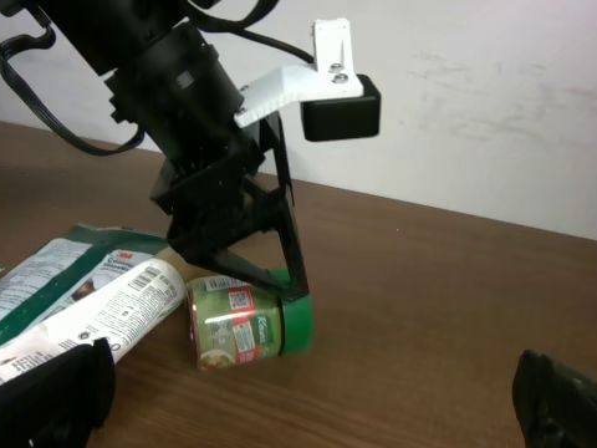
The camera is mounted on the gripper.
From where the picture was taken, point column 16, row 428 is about 0.067 metres away.
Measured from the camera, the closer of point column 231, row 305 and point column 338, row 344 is point column 231, row 305.
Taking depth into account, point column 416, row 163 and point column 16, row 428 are 0.589 metres apart.
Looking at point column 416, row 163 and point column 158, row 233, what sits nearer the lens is point column 158, row 233.
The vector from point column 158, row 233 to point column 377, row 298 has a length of 0.259 metres.
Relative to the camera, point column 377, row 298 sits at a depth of 0.408 metres.
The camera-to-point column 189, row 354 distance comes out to 0.322 metres.
